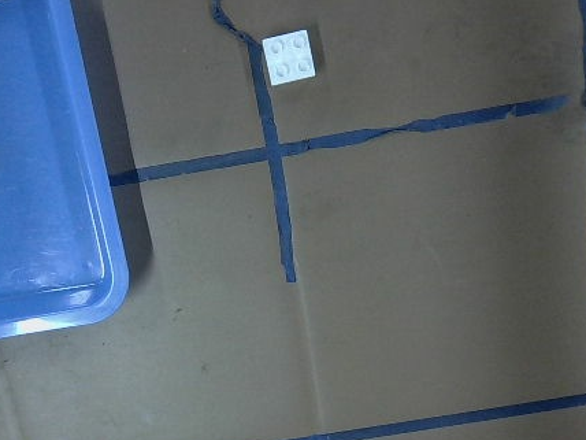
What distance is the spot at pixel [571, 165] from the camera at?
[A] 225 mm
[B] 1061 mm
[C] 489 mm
C
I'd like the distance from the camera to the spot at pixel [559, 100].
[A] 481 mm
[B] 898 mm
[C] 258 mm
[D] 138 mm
A
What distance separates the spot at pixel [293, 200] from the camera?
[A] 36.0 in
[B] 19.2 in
B
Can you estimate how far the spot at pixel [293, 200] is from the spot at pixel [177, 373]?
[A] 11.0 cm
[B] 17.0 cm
B
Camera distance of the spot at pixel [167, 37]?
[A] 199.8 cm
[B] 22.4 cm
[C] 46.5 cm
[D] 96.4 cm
C
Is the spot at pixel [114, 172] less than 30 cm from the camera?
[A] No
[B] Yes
A
